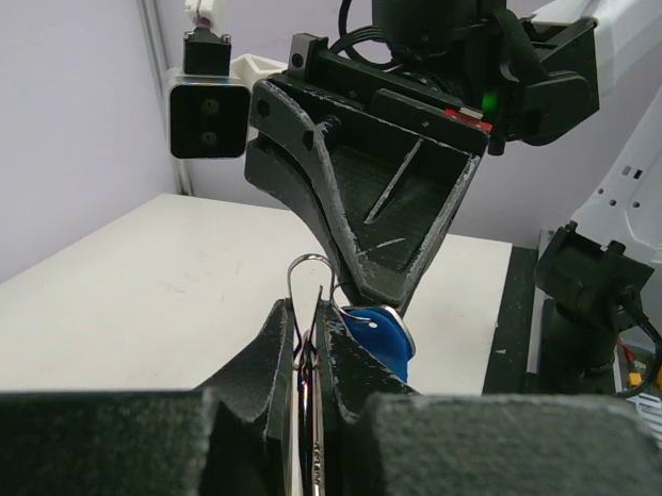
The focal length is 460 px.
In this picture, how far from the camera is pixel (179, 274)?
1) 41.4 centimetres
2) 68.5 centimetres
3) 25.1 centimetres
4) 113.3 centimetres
2)

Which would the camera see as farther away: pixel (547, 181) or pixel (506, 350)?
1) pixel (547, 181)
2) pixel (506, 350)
1)

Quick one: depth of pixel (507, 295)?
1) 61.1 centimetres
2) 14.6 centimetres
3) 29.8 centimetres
1)

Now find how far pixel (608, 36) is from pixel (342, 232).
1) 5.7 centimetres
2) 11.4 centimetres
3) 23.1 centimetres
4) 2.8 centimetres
3)

